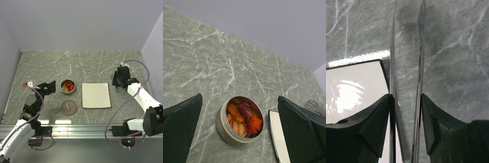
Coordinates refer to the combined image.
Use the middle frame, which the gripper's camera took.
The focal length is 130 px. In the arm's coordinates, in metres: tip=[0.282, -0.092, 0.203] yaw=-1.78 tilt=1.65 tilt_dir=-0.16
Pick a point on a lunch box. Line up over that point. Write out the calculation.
Lunch box: pixel (224, 128)
Spot straight below the gripper: (191, 147)
Gap right in the image ≈ 0.048 m
Gap up in the image ≈ 0.036 m
Image right, in the arm's axes = (cos(yaw), sin(yaw)) = (cos(-1.78), sin(-1.78)) = (-0.208, -0.978)
Image up, in the arm's axes = (-sin(yaw), cos(yaw)) = (0.978, -0.208)
Move = gap right × image right + gap up × image up = 0.048 × (-0.208, -0.978) + 0.036 × (0.978, -0.208) = (0.025, -0.054) m
Target = tip + move = (0.282, -0.092) + (0.025, -0.054) = (0.307, -0.146) m
Distance to move = √(0.025² + (-0.054)²) = 0.060 m
Lined up already (within 0.02 m)? 0.060 ≥ 0.02, so no
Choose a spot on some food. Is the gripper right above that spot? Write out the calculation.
Food: pixel (244, 117)
Spot straight below the gripper: (191, 147)
Gap right in the image ≈ 0.091 m
Gap up in the image ≈ 0.071 m
Image right, in the arm's axes = (cos(yaw), sin(yaw)) = (cos(-1.78), sin(-1.78)) = (-0.208, -0.978)
Image up, in the arm's axes = (-sin(yaw), cos(yaw)) = (0.978, -0.208)
Move = gap right × image right + gap up × image up = 0.091 × (-0.208, -0.978) + 0.071 × (0.978, -0.208) = (0.051, -0.104) m
Target = tip + move = (0.282, -0.092) + (0.051, -0.104) = (0.333, -0.196) m
Distance to move = √(0.051² + (-0.104)²) = 0.116 m
Lined up (within 0.02 m)? 0.116 ≥ 0.02, so no
